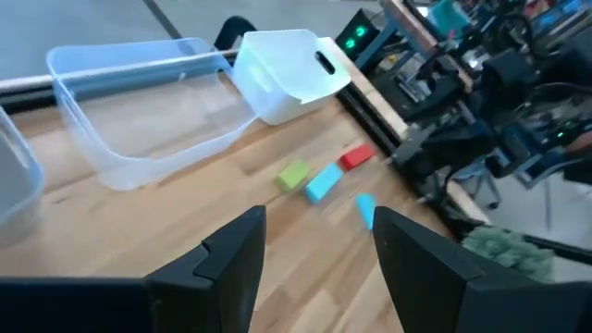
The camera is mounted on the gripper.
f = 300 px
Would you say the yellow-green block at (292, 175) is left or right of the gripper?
Left, that's it.
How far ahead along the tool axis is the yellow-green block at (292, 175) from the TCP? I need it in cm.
Looks like 32.5 cm.
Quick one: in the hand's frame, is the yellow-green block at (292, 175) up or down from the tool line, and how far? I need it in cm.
Move the gripper 10.7 cm down.
